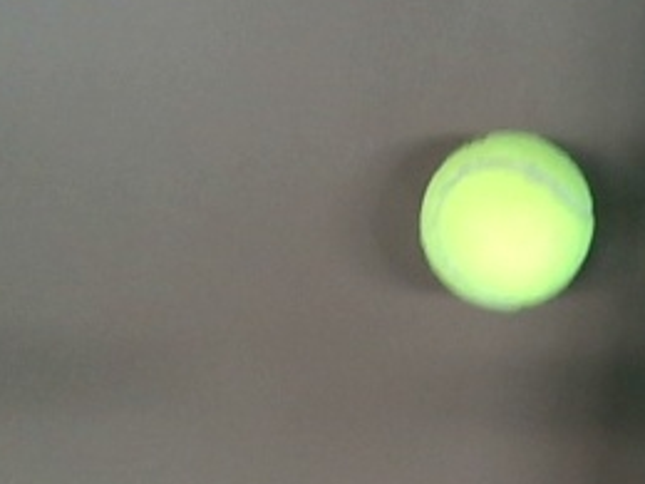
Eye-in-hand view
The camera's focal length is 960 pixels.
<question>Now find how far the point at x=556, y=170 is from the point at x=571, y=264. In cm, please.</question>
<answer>3.6</answer>
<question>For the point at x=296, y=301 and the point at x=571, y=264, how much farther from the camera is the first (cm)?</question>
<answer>6.2</answer>
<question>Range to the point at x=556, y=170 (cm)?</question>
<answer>35.3</answer>
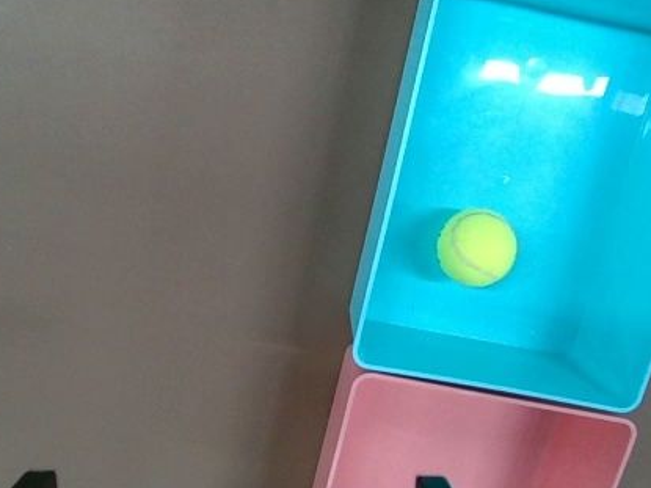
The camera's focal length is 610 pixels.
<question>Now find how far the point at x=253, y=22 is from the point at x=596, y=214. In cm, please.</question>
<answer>35.3</answer>
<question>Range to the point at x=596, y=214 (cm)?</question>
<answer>57.4</answer>
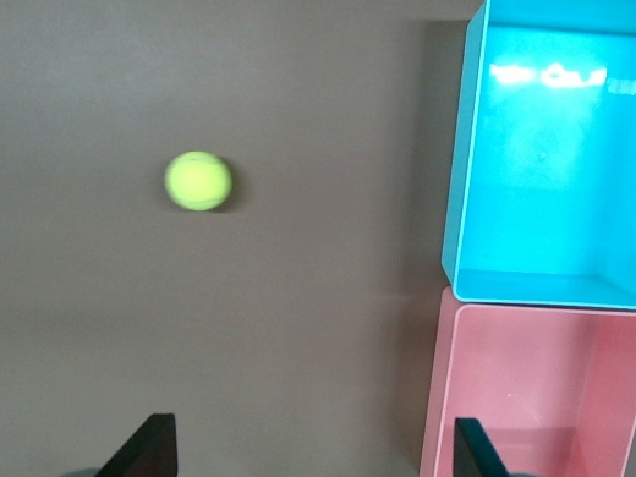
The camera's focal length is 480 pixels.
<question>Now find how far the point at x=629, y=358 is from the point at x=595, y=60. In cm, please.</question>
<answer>36.8</answer>
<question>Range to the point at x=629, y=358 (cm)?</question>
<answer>55.4</answer>
